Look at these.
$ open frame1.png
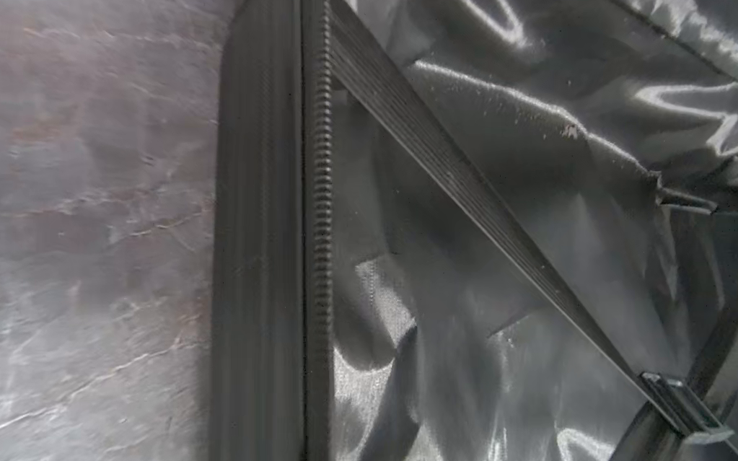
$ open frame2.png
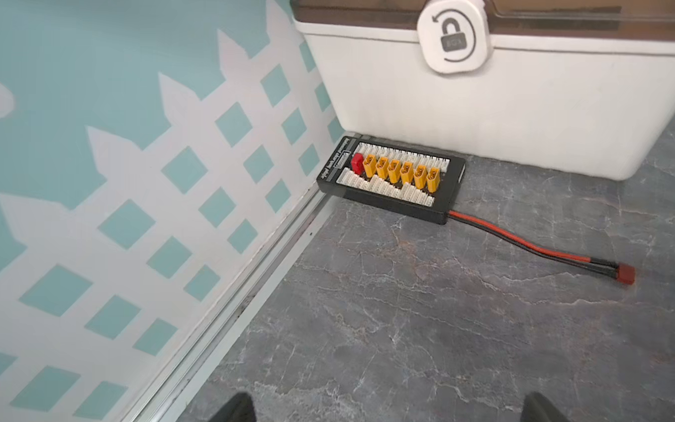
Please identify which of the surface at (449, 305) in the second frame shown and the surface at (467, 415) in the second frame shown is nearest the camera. The surface at (467, 415) in the second frame shown.
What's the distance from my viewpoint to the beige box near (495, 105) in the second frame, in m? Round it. Roughly 0.27 meters.
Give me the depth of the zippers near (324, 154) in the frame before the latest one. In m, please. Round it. Roughly 0.11 meters.
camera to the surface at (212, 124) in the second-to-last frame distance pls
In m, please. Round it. Roughly 0.20 meters.
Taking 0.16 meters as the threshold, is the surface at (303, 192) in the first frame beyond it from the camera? No.
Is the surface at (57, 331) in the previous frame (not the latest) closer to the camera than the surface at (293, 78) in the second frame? Yes.
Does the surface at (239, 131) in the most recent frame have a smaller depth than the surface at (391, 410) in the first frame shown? No.
